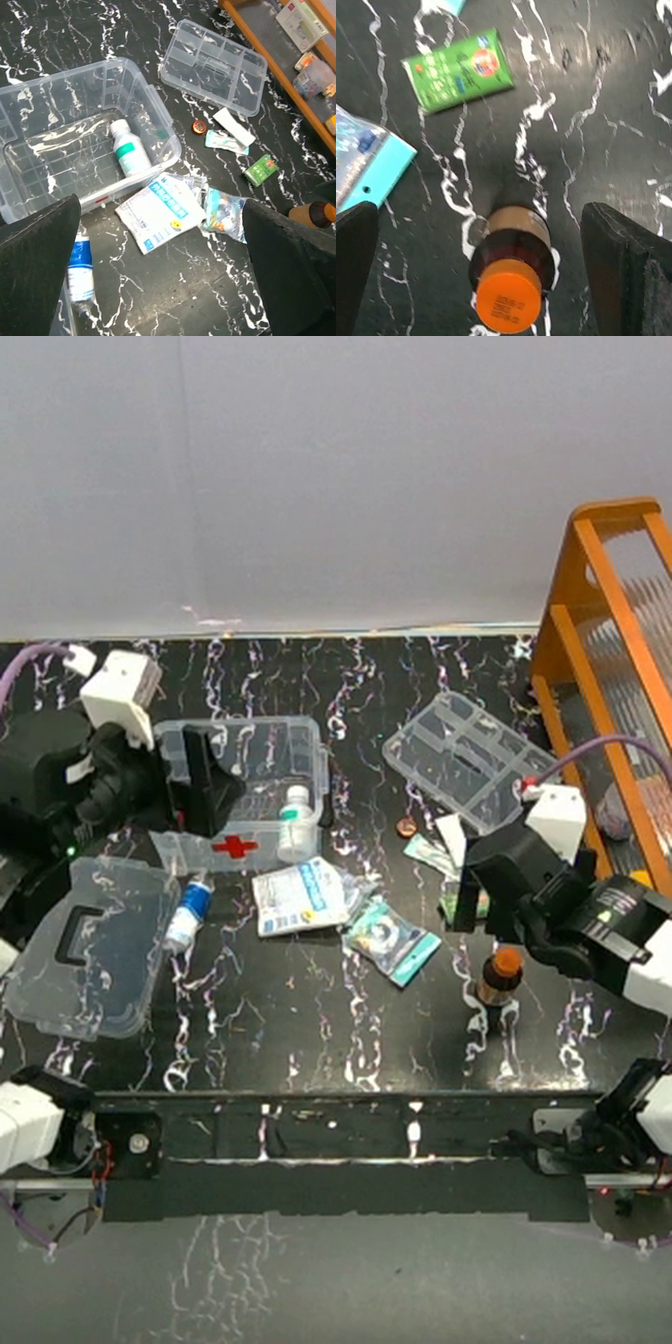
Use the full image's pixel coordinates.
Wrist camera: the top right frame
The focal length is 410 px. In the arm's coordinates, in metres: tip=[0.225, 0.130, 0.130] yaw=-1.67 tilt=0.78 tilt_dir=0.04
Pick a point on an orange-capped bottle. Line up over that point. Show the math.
Orange-capped bottle: at (509, 276)
Going straight down, the gripper lands at: (507, 171)
Error right in the picture ≈ 0.009 m
Error up in the picture ≈ -0.033 m
Picture right, in the arm's axes = (cos(yaw), sin(yaw)) = (cos(-1.67), sin(-1.67)) = (-0.099, -0.995)
Picture up, in the arm's axes = (-sin(yaw), cos(yaw)) = (0.995, -0.099)
Move = error right × picture right + error up × picture up = 0.009 × (-0.099, -0.995) + (-0.033) × (0.995, -0.099) = (-0.034, -0.006) m
Goal = tip + move = (0.225, 0.130) + (-0.034, -0.006) = (0.191, 0.124) m
Distance to move = √((-0.034)² + (-0.006)²) = 0.035 m
Lined up before moving (within 0.02 m)? 0.035 ≥ 0.02, so no
